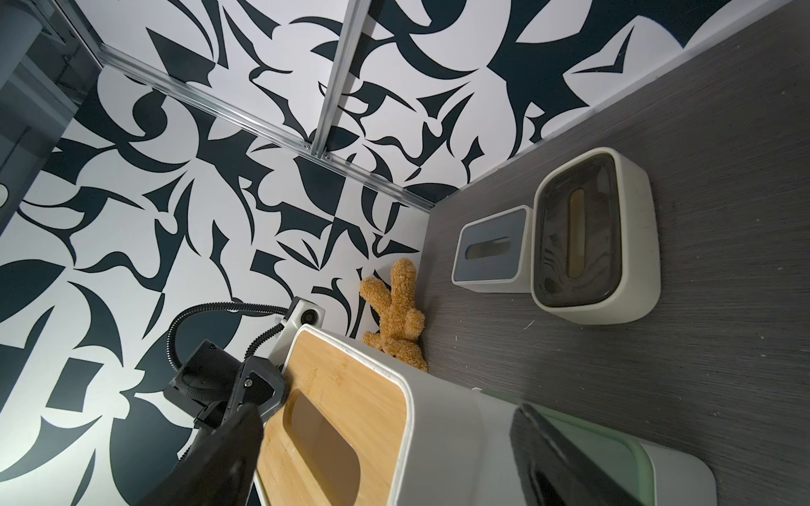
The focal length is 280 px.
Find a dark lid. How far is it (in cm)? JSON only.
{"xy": [578, 227], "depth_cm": 35.8}
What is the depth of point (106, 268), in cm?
63.5
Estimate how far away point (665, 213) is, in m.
0.334
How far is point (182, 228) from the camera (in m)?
0.704
